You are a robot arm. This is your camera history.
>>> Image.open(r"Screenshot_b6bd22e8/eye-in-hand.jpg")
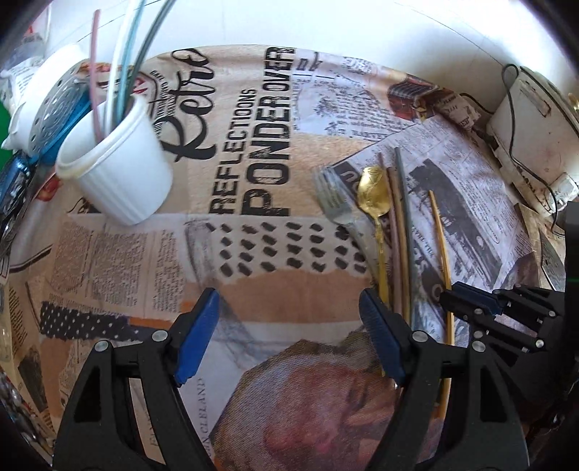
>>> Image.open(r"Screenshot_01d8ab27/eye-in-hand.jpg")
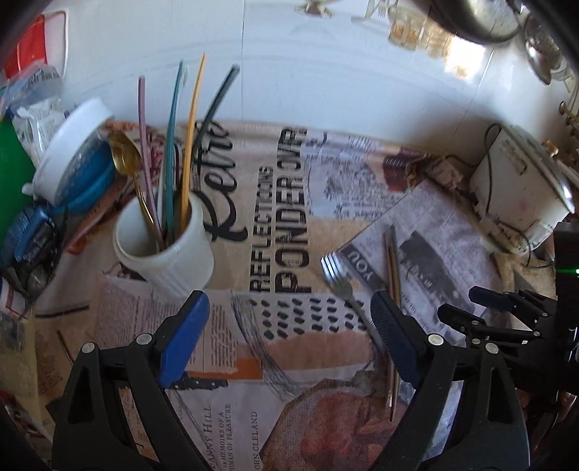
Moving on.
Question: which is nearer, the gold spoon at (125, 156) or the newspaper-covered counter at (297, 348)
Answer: The gold spoon

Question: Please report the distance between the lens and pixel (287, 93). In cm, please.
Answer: About 30.9 centimetres

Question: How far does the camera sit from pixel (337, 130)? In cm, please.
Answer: About 37.1 centimetres

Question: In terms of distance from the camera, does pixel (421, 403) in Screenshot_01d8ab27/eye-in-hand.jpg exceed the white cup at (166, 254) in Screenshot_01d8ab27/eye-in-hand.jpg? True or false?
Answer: False

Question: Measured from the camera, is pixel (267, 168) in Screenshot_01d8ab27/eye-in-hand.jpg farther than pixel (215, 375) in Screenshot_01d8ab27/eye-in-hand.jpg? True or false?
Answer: True

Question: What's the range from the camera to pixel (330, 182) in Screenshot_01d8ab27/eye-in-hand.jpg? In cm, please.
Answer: About 35.4 centimetres

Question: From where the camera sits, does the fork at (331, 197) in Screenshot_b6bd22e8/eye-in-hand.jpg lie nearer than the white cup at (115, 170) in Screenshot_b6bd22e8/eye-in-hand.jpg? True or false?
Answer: False

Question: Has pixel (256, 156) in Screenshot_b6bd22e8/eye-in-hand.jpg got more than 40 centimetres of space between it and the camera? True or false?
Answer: False

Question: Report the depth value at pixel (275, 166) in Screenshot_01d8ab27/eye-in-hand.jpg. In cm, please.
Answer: About 36.2 centimetres

